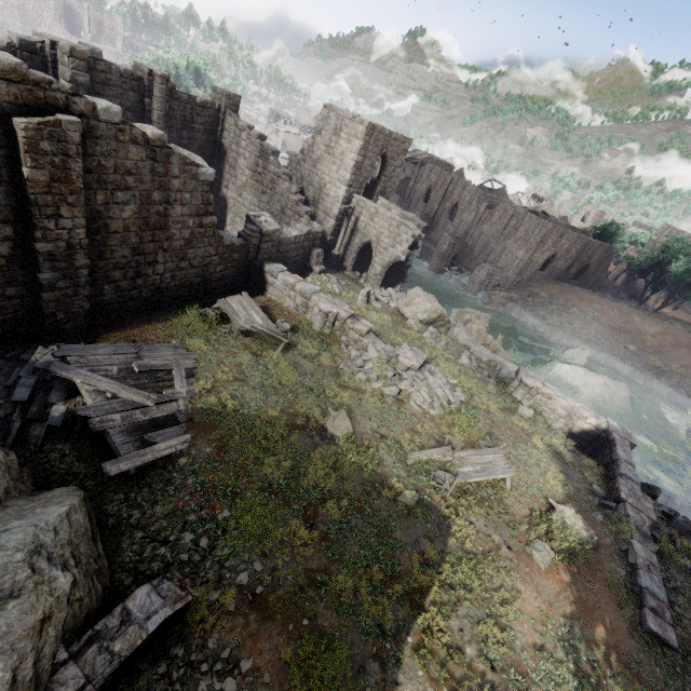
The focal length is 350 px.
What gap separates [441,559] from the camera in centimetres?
912

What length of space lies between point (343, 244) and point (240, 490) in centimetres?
2178

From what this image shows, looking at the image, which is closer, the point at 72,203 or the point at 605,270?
the point at 72,203

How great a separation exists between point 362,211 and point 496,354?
14.1 m

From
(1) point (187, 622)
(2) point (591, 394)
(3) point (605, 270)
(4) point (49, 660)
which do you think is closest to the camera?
(4) point (49, 660)

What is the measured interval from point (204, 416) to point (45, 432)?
3760 mm

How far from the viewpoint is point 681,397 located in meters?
32.0

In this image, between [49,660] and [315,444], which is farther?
[315,444]

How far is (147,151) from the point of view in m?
11.1

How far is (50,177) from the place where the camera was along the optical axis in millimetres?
9109

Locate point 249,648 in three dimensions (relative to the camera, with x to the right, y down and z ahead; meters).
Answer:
(-1.80, 5.72, 6.52)

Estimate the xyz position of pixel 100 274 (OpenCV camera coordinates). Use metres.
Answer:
(-8.55, -2.47, 12.09)

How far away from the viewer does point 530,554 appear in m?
10.0

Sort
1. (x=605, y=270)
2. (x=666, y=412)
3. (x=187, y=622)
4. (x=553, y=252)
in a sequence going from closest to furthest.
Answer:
(x=187, y=622), (x=666, y=412), (x=553, y=252), (x=605, y=270)

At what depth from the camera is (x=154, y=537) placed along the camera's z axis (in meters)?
7.61

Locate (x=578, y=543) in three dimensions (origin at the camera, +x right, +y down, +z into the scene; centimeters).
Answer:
(722, 615, 1073)

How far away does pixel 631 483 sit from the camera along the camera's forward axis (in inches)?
544

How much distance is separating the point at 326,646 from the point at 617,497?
1245cm

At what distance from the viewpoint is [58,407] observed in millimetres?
9086

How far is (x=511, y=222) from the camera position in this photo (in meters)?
44.3

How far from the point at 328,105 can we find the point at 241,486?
82.5ft

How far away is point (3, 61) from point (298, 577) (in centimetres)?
1314

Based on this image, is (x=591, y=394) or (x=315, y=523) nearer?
(x=315, y=523)
